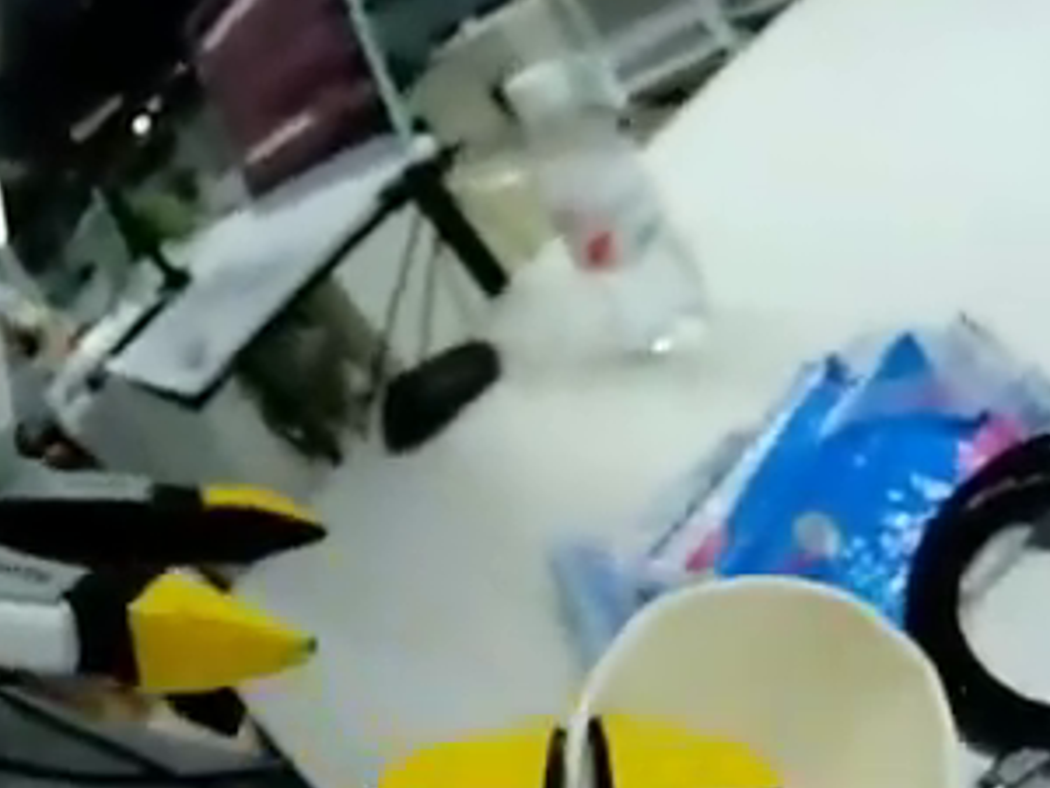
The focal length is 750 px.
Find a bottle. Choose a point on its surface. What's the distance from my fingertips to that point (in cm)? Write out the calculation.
Where the fingertips would meet: pixel (614, 689), depth: about 12.8 cm
Bottle: pixel (593, 176), depth: about 37.3 cm
Forward = object depth - fingertip depth = 37.3 - 12.8 = 24.5 cm
Right of the fingertips: about 1.0 cm
Down from the fingertips: about -16.3 cm
Straight-line distance = sqrt(forward^2 + right^2 + down^2) = sqrt(24.5^2 + 1.0^2 + (-16.3)^2) = 29.4 cm
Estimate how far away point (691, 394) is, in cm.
38.8
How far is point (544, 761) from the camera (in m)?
0.09
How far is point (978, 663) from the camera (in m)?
0.18
